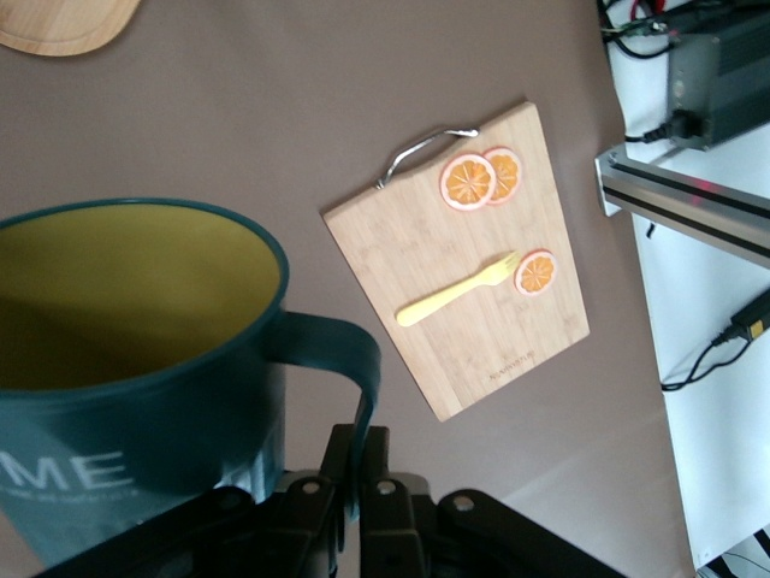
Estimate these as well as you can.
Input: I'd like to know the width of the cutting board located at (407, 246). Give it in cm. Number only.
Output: 23.7
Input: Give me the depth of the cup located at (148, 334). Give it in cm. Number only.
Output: 16.1
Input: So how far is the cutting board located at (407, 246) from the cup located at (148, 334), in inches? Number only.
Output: 13.7
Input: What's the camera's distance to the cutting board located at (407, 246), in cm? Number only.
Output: 48.7
